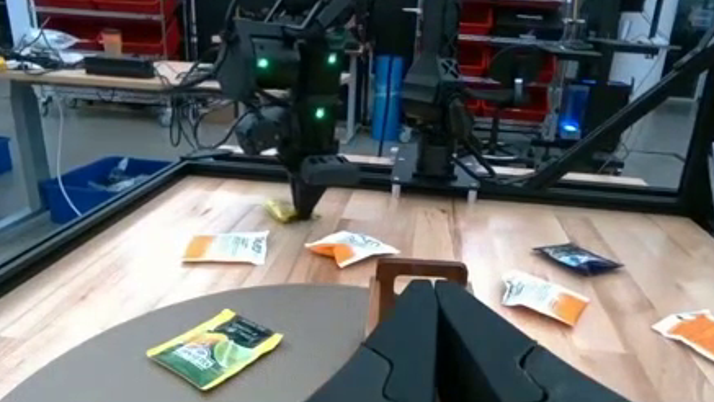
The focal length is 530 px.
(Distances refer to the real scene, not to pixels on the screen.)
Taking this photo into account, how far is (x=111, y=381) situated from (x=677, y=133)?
5.220 metres

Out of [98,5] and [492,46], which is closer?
[492,46]

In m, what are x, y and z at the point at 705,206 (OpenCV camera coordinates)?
(0.478, 0.008, 0.695)

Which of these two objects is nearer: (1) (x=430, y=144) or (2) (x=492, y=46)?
(1) (x=430, y=144)

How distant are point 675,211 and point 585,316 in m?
0.369

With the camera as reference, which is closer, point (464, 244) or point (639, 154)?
point (464, 244)

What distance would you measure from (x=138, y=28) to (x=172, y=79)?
2.900 metres

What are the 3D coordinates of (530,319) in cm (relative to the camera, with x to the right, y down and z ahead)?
(15.2, 10.4, 45.2)

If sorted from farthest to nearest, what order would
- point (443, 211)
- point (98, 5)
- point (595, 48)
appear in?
point (98, 5), point (595, 48), point (443, 211)

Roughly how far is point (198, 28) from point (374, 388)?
16.959 feet

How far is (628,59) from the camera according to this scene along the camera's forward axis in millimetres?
3917

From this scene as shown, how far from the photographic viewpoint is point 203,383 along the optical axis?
358 mm

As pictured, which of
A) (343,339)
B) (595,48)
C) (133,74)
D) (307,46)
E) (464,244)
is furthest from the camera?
(595,48)

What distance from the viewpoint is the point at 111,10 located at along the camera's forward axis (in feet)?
15.003

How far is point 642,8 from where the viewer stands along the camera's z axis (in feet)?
12.311

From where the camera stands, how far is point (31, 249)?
20.29 inches

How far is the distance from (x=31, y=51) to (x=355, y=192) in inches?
89.89

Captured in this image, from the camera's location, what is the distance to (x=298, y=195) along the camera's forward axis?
2.080 feet

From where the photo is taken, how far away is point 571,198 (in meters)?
0.739

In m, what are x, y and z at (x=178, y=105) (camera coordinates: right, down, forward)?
(-0.728, -0.390, 2.223)

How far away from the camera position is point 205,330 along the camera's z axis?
417mm

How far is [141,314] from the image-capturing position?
441 millimetres

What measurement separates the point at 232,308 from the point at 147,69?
1.948m
